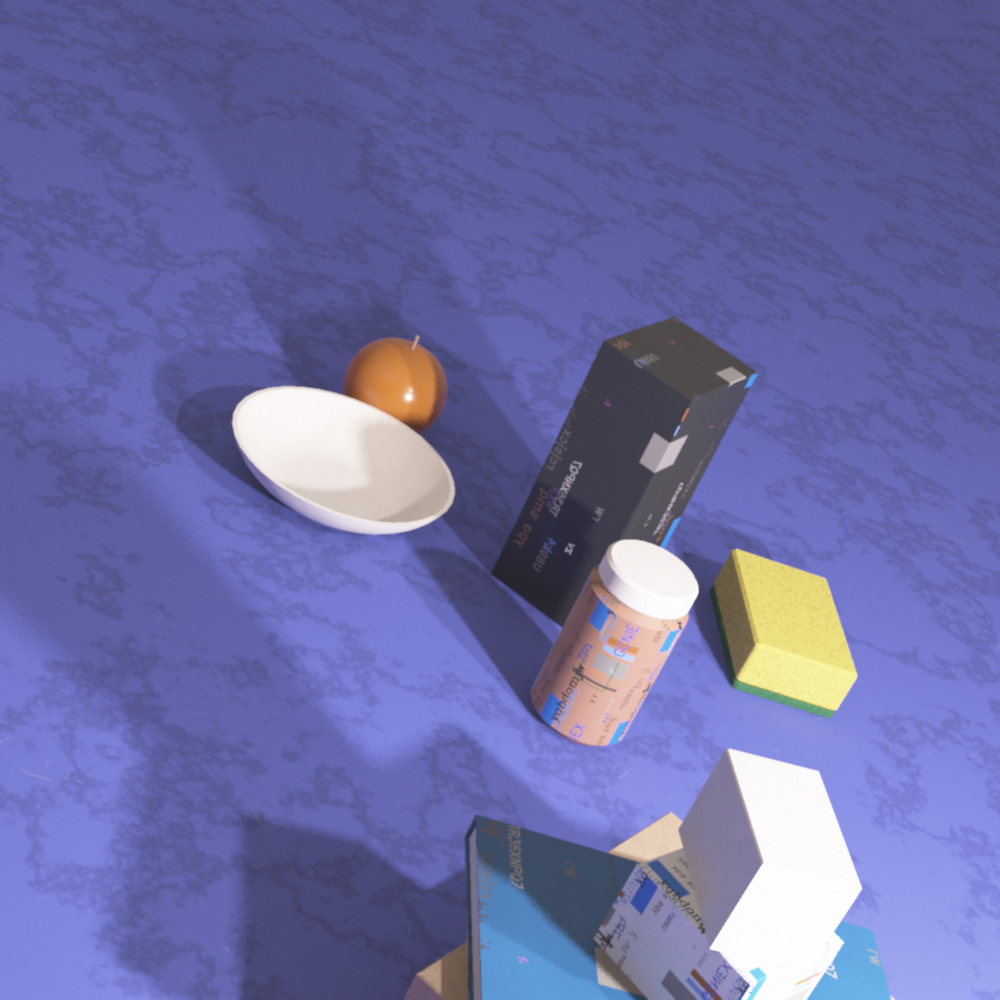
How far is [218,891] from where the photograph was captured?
0.907 meters

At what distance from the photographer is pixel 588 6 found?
95.83 inches

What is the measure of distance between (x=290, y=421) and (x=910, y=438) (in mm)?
649

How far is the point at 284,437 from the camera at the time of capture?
1.255 metres

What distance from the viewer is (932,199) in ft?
7.628

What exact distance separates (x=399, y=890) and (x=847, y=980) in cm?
22.0

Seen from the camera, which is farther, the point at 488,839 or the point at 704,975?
the point at 488,839

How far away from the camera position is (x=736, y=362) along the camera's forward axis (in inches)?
47.13

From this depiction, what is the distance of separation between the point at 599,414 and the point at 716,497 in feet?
1.005

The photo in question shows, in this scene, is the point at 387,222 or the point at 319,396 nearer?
the point at 319,396

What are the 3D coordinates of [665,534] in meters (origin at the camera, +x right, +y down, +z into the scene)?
(0.106, 0.022, 1.247)

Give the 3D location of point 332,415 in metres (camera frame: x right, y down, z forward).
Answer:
(-0.110, -0.055, 1.279)

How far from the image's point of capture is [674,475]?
1.186 metres

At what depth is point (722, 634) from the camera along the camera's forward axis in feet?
4.183

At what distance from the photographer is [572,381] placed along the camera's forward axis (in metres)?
1.514

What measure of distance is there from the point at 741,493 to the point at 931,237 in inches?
33.12

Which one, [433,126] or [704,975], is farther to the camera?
[433,126]
